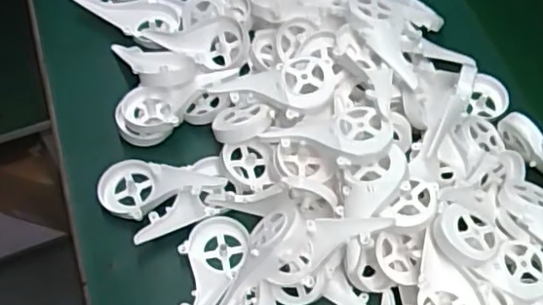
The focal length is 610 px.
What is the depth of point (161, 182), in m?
0.449
